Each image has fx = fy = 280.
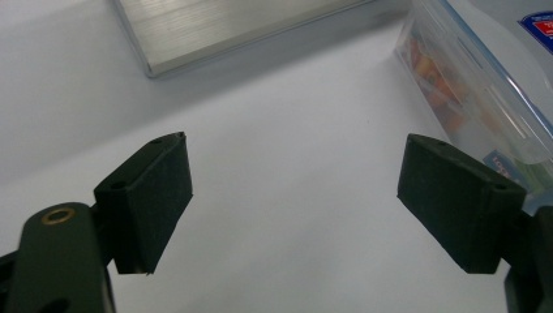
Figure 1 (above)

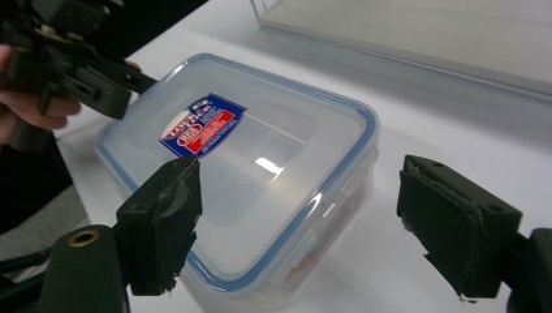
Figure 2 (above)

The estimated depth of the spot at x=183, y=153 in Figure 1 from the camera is ten centimetres.
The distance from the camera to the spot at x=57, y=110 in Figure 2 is twenty-four centimetres.
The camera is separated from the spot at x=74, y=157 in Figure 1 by twenty centimetres.
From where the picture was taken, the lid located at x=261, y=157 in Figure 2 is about sixteen centimetres away.
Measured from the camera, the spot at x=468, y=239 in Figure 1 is eight centimetres away.
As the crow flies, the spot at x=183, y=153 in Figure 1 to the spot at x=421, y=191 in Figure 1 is eight centimetres.
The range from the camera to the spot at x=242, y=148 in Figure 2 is seventeen centimetres.
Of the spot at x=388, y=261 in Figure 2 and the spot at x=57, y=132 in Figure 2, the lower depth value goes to the spot at x=388, y=261 in Figure 2.
